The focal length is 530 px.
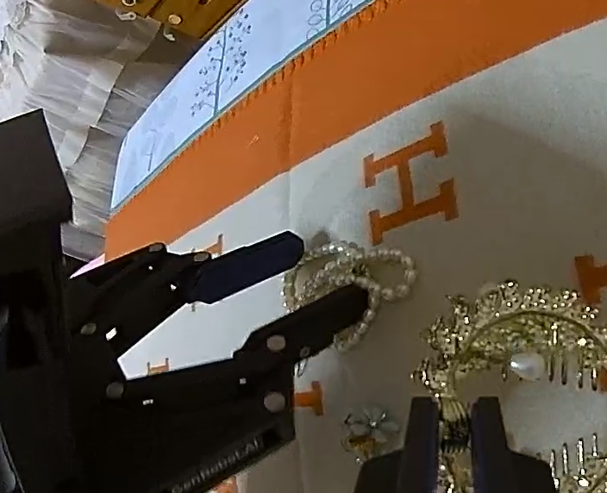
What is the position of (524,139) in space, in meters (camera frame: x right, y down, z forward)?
(0.078, -0.040, 0.175)

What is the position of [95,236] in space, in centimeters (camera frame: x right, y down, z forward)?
(-86.1, -4.8, 204.4)

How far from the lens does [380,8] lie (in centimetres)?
25.9

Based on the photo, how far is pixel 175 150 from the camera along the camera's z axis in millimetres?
441

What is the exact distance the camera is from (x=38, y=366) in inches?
4.98

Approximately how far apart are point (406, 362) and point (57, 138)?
1.53 meters

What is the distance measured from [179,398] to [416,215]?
0.12 metres

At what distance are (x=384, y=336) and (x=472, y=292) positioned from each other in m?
0.04

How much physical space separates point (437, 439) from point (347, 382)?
126mm

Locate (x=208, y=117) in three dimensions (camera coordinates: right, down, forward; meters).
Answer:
(-0.078, -0.100, 0.404)

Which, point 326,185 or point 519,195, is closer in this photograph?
point 519,195

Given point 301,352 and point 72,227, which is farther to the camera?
point 72,227

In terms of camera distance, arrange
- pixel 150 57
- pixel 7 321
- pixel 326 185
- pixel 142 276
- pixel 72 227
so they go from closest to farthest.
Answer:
1. pixel 7 321
2. pixel 142 276
3. pixel 326 185
4. pixel 150 57
5. pixel 72 227

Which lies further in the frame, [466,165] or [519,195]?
[466,165]

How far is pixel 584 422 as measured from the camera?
13.8 cm

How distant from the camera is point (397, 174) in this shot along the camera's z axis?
0.732 feet

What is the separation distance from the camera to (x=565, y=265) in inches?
6.06

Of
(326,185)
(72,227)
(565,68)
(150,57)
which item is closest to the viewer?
(565,68)

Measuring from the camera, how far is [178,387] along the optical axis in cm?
17.3

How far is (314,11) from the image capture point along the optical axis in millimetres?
316

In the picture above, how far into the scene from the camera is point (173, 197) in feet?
1.38

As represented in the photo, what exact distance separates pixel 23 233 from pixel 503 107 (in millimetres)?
166

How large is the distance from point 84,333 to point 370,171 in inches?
5.63
